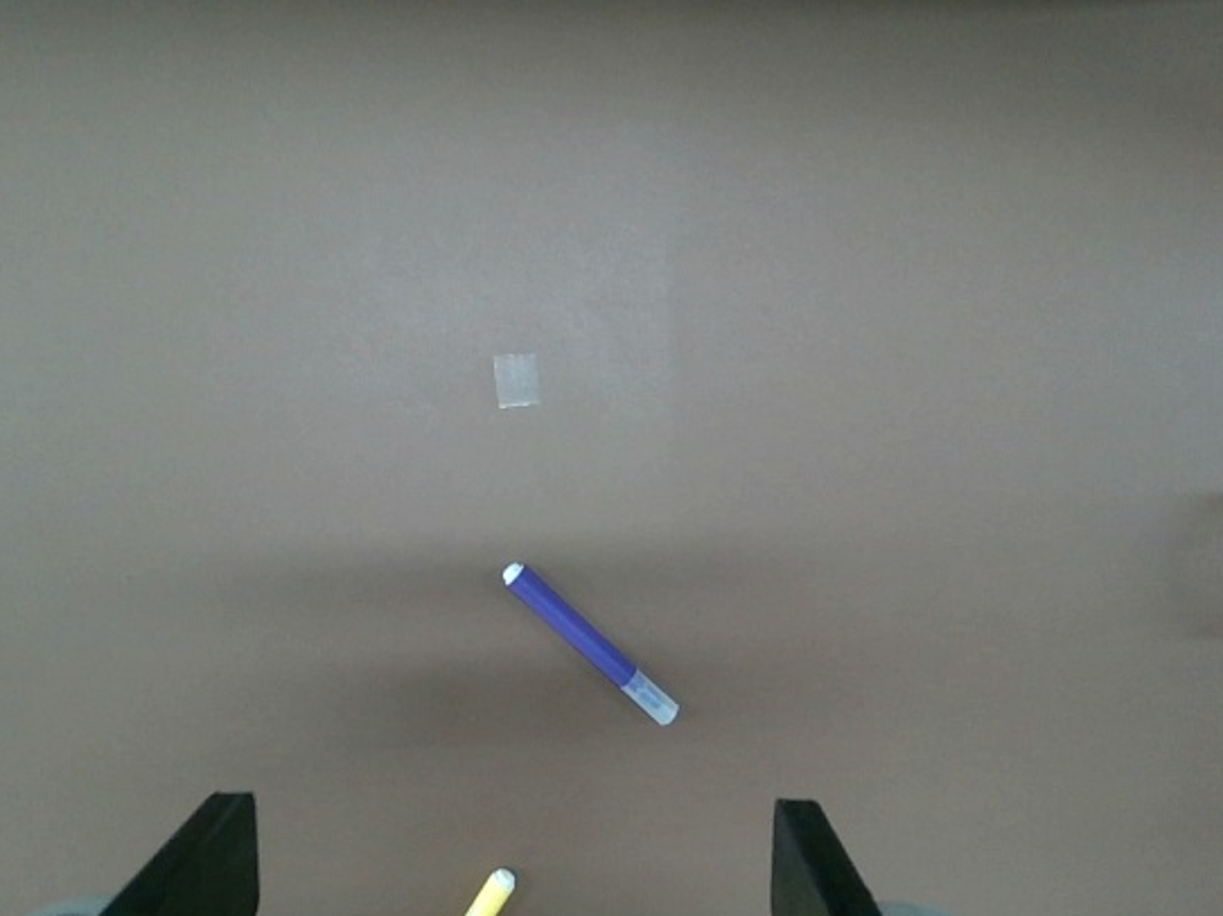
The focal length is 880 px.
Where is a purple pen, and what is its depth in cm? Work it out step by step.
Location: (517, 578)
Edges: (509, 569), (673, 718)
Span in the image = √((673 − 509)² + (718 − 569)²) = 222 px
Actual span ≈ 13.4 cm
Distance = focal length × actual span ÷ span in the image = 880 × 13.4 ÷ 222 = 53.1 cm
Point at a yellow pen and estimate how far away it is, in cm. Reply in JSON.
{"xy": [499, 885], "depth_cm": 52.4}
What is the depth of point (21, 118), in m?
0.48
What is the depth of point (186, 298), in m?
0.49
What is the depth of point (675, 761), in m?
0.53
